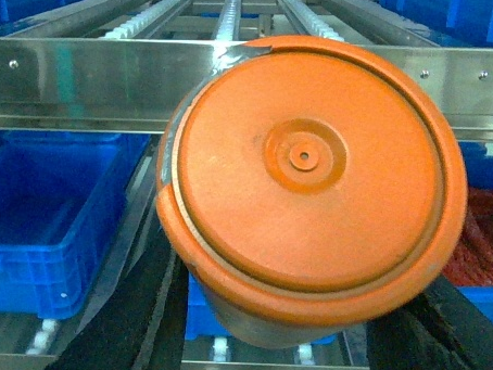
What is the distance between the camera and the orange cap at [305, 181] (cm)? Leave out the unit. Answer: 6.5
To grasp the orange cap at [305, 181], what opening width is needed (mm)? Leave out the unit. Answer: 43
